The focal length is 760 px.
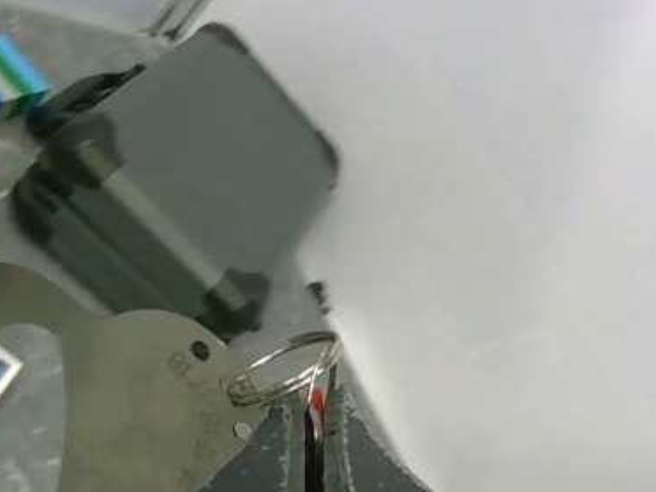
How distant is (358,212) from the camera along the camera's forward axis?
2.806 ft

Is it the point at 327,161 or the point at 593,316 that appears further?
the point at 327,161

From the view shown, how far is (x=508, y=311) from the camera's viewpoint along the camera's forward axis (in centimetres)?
75.1

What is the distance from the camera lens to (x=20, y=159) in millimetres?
667

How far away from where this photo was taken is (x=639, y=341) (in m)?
0.68

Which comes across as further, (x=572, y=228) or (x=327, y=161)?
(x=327, y=161)

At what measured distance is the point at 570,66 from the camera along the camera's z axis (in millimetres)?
717

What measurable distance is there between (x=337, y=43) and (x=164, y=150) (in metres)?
0.32

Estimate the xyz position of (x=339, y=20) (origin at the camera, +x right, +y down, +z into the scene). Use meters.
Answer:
(0.013, -0.249, 0.871)

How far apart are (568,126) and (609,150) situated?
0.04 metres

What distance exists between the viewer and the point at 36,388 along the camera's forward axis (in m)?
0.54

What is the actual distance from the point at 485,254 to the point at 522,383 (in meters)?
0.13

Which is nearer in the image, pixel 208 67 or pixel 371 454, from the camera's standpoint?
pixel 371 454

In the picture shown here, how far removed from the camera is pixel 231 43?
0.81 meters

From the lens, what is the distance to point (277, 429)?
0.11 m

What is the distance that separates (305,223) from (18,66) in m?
0.29

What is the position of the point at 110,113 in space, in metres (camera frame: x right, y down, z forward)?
(-0.169, -0.102, 0.602)

